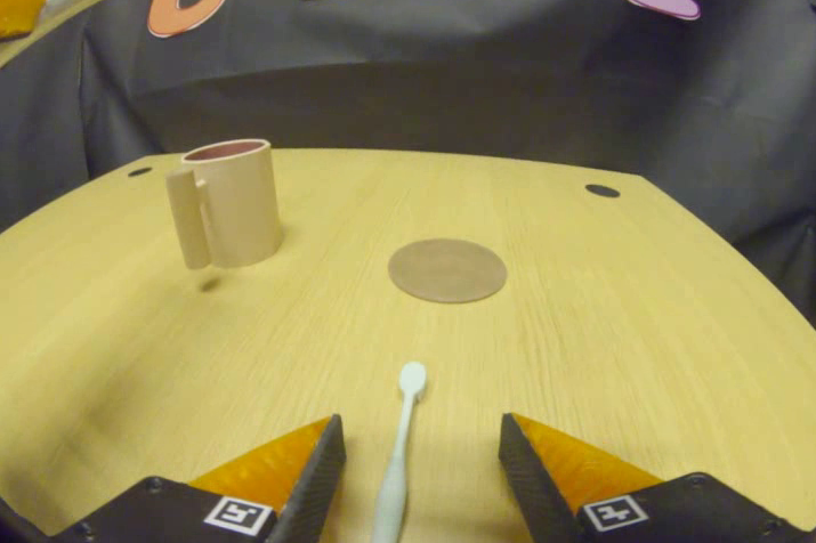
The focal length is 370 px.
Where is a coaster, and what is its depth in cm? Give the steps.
Position in the image: (446, 270)
Edges: (388, 271), (506, 271)
Span in pixels = 506 − 388 = 118 px
Physical span ≈ 9.2 cm
Distance from the camera = focal length × physical span / span in pixels = 370 × 9.2 / 118 = 28.8 cm
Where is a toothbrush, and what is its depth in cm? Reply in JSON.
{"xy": [390, 503], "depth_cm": 11.3}
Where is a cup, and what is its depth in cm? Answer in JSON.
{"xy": [226, 203], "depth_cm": 23.8}
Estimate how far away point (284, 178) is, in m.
0.477
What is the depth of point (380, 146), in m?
0.637
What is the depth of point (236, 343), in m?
0.197
